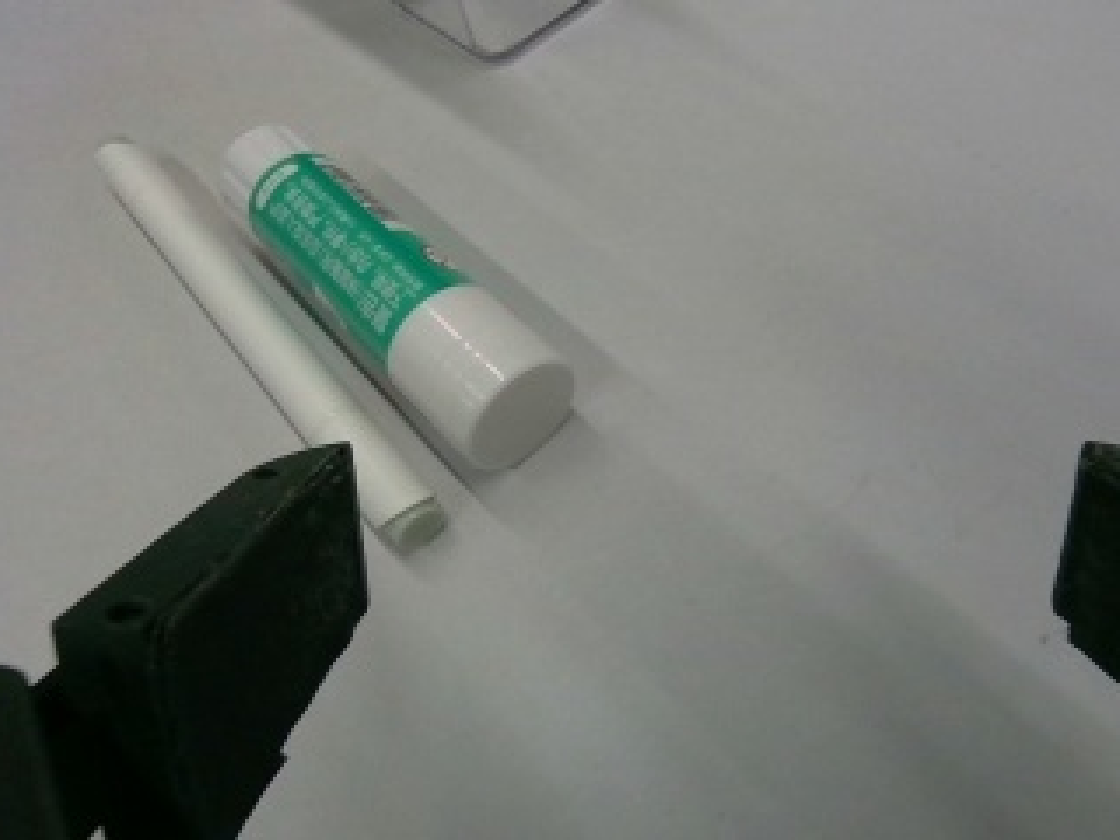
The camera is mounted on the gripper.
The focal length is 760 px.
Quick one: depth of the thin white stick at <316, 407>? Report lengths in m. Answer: about 0.151 m
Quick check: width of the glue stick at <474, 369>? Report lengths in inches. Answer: about 1.0 in
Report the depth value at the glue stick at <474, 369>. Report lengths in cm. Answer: about 13.4 cm
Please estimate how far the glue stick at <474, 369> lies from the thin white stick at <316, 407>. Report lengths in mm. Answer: about 40 mm
